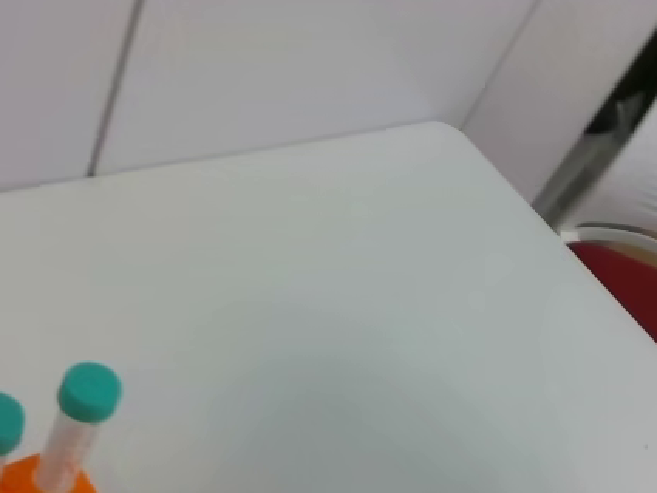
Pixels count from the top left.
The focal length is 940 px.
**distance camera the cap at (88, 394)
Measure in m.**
approximately 0.315 metres

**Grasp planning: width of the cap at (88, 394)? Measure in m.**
approximately 0.018 metres

